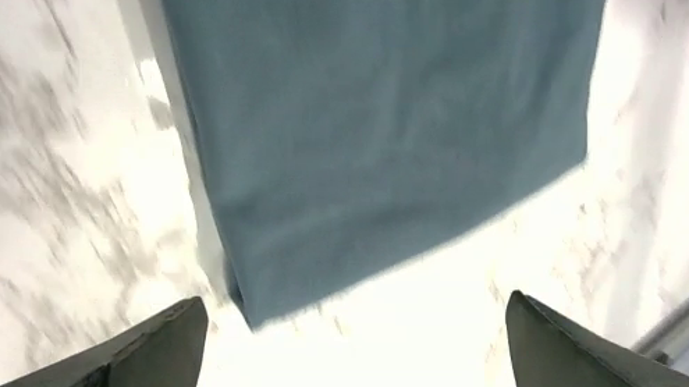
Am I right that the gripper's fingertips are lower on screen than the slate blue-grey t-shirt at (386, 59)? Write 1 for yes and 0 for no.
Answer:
1.
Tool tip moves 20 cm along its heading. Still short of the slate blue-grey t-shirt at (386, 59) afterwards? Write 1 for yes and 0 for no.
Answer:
0
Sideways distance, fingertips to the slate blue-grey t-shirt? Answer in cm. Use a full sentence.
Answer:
For the fingers to line up with the slate blue-grey t-shirt, the hand should shift 1.4 cm right.
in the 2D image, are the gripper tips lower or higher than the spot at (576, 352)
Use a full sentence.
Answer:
In the 2D image, the gripper tips appear higher than the spot at (576, 352).
